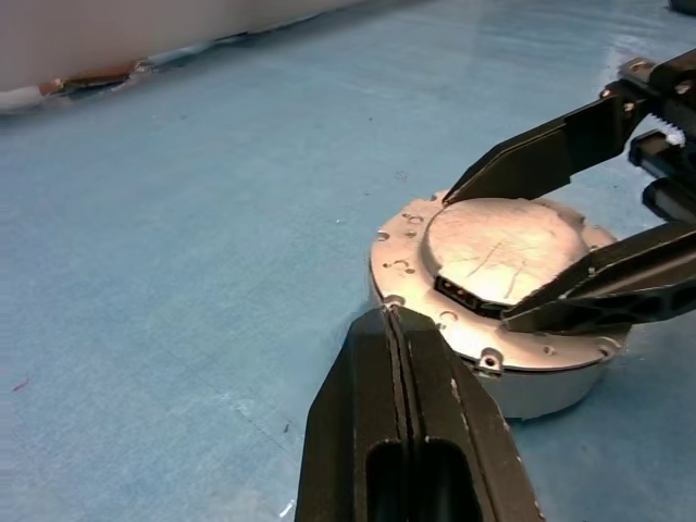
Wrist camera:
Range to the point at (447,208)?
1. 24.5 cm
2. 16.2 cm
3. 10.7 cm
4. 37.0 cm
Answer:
2
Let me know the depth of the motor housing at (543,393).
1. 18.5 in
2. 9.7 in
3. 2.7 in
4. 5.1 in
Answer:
4
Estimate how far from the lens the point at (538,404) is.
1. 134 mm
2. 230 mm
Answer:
1
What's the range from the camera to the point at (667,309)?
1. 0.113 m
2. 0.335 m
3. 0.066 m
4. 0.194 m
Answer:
1
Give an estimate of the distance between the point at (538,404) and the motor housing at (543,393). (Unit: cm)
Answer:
0.7 cm
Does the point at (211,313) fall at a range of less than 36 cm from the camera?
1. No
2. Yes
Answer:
2
